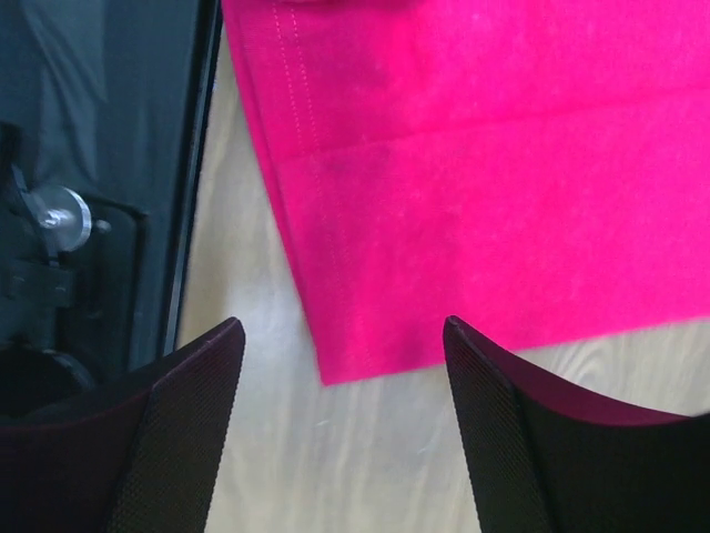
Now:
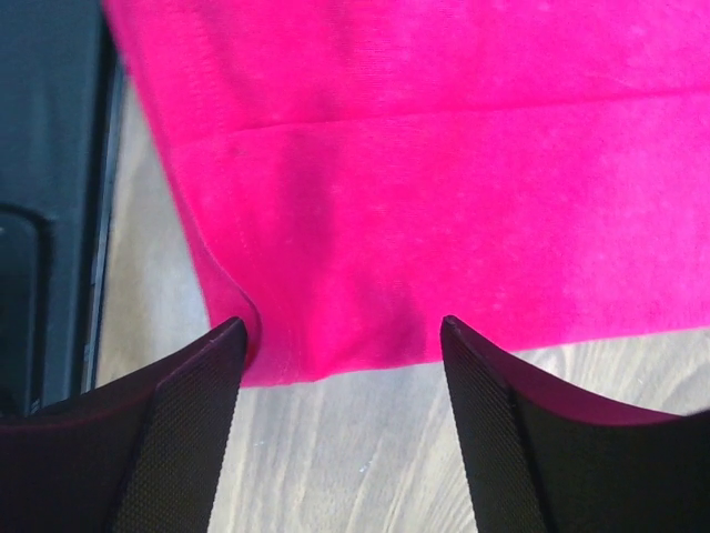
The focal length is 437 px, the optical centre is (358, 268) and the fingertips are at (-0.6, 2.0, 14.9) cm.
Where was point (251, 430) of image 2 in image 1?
[314, 409]
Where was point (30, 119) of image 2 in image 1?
[134, 131]
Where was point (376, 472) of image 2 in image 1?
[438, 453]
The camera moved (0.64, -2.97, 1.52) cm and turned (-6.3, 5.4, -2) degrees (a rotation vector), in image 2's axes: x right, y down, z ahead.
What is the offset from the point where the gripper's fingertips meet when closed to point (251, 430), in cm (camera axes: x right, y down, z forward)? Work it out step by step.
Match in image 1: (314, 409)
Lens distortion: small
Corrected for the turn = (314, 409) rotated by (6.3, -5.4, 2) degrees = (270, 357)
Parallax in y = 357 - 430 = -73 px
Pixels from centre = 357 - 268 = 89 px
Depth = (focal length * move down - pixels from centre * move ahead) / parallax = (437 * (-2.97) - 89 * 1.52) / (-73) = (-1297.89 - 135.28) / (-73) = -1433.17 / (-73) = 19.6 cm
Right of the camera = (x - centre x) * depth / focal length = (251 - 358) * 19.6 / 437 = -4.8 cm
Down from the camera = (y - centre y) * depth / focal length = (430 - 268) * 19.6 / 437 = 7.3 cm
From the fingertips = (right, down, depth) - fingertips = (-4.8, 7.3, 19.6) - (-0.6, 2.0, 14.9) = (-4.2, 5.3, 4.7) cm
Would closing now pinch that exact spot? no
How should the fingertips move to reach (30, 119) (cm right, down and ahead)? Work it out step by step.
Match in image 1: (134, 131)
Lens distortion: small
Corrected for the turn = (134, 131) rotated by (6.3, -5.4, 2) degrees = (74, 57)
Parallax in y = 57 - 119 = -62 px
Pixels from centre = 57 - 268 = -211 px
Depth = (focal length * move down - pixels from centre * move ahead) / parallax = (437 * (-2.97) - (-211) * 1.52) / (-62) = (-1297.89 - (-320.72)) / (-62) = -977.17 / (-62) = 15.8 cm
Right of the camera ≈ -12.0 cm
Down from the camera ≈ -5.5 cm
From the fingertips = (right, down, depth) - fingertips = (-12.0, -5.5, 15.8) - (-0.6, 2.0, 14.9) = (-11.4, -7.5, 0.9) cm
Would closing now pinch that exact spot? no
